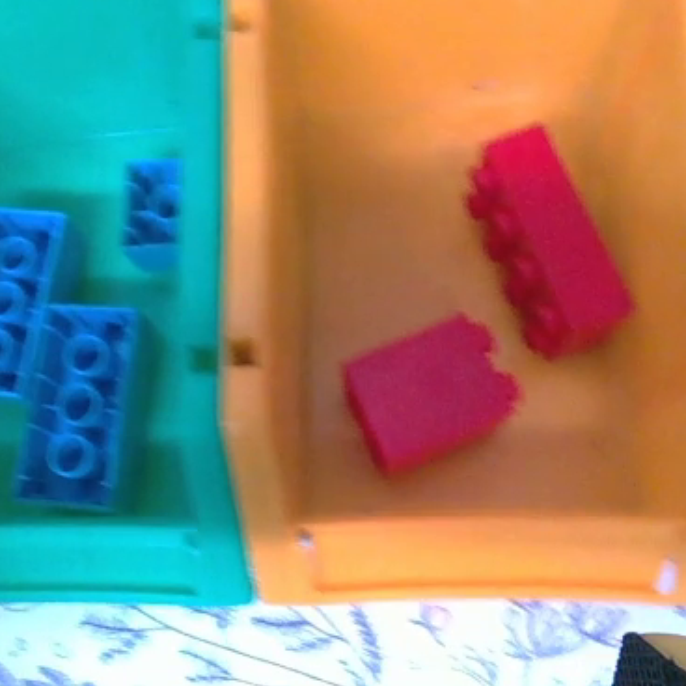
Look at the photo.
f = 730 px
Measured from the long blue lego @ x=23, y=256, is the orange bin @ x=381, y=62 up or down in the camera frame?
up
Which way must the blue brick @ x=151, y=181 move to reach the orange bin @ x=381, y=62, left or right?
right
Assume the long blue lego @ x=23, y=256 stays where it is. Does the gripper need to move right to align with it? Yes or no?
no
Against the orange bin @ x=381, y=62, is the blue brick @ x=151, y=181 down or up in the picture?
down
